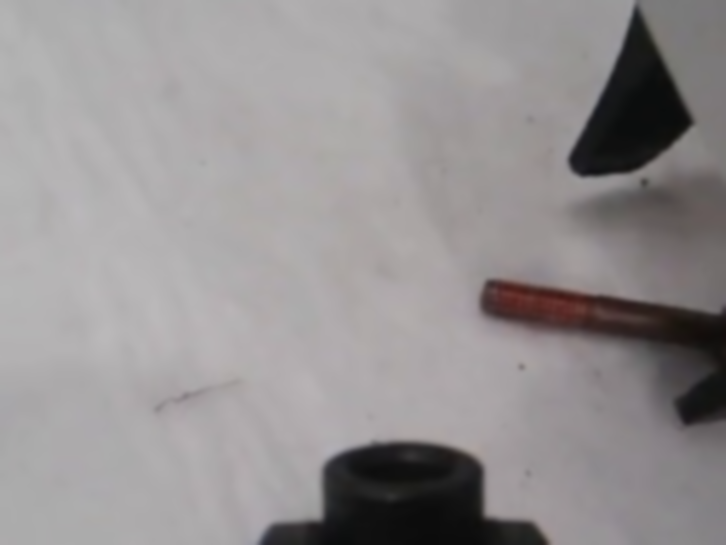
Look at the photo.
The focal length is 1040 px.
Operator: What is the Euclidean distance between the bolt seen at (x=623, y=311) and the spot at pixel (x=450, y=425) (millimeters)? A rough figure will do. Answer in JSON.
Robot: {"answer_mm": 55}
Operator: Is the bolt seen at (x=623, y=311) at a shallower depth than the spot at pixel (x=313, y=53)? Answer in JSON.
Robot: {"answer": true}
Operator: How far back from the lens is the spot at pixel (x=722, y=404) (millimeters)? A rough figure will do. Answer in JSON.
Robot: {"answer_mm": 236}
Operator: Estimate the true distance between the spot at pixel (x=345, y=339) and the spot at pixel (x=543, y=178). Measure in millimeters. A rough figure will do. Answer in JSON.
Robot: {"answer_mm": 84}
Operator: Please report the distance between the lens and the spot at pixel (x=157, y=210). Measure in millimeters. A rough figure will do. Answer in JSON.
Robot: {"answer_mm": 268}
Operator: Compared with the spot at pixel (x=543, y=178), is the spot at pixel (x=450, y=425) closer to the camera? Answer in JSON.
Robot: {"answer": true}
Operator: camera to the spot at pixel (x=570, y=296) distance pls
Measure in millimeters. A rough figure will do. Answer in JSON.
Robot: {"answer_mm": 264}
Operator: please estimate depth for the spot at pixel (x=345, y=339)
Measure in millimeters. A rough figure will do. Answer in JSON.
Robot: {"answer_mm": 256}
